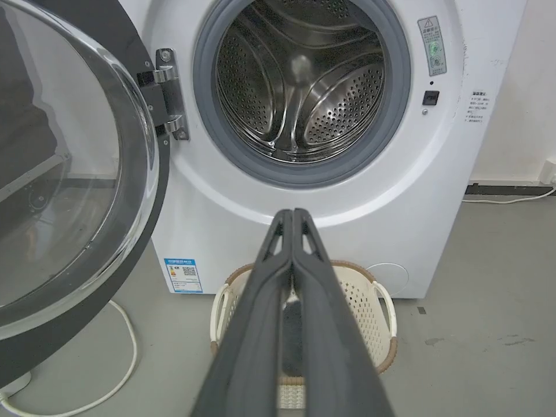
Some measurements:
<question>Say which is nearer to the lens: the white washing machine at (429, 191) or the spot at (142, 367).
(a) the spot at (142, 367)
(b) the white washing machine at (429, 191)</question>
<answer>b</answer>
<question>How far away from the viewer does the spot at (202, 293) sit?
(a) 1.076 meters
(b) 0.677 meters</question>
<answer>b</answer>
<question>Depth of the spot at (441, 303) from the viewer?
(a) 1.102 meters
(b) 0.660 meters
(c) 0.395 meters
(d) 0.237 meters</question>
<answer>b</answer>
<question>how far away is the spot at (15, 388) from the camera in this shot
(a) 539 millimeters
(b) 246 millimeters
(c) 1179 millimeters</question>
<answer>a</answer>
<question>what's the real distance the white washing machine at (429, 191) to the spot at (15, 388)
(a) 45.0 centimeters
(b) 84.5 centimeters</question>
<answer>b</answer>
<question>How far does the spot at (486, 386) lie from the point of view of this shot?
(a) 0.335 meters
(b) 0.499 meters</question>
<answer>b</answer>
